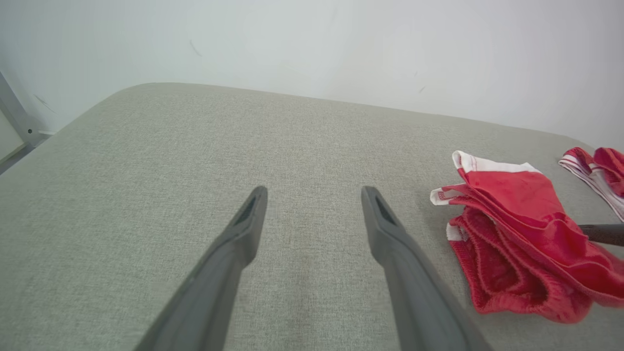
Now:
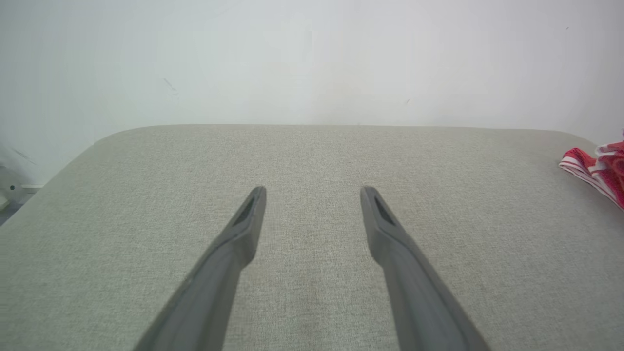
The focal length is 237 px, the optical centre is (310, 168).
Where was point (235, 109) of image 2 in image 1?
[251, 78]
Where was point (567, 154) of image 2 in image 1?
[568, 152]
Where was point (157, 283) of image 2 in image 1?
[174, 209]
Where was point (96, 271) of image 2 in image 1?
[119, 194]
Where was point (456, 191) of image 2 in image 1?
[455, 169]
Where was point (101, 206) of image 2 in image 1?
[124, 143]
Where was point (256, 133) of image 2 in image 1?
[271, 98]
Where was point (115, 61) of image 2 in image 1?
[140, 15]
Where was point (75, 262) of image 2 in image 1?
[99, 185]
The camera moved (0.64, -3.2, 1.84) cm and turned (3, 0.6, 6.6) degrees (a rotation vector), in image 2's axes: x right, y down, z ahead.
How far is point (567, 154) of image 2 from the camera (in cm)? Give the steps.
Match in image 1: (568, 152)
Lens distortion: too large to triangulate
Depth by eye ≈ 35.8 cm
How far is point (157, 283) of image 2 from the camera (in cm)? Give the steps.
Match in image 1: (174, 209)
Lens distortion: small
Corrected for the turn = (174, 209) rotated by (-3, -0.6, -6.6) degrees = (175, 238)
Shift in y = 238 - 283 = -45 px
Pixels from centre = 238 - 168 = 70 px
Depth = (focal length × move down - pixels from centre × move ahead) / shift = (237 × (-3.2) - 70 × 1.84) / (-45) = (-758.4 - 128.8) / (-45) = -887.2 / (-45) = 19.7 cm
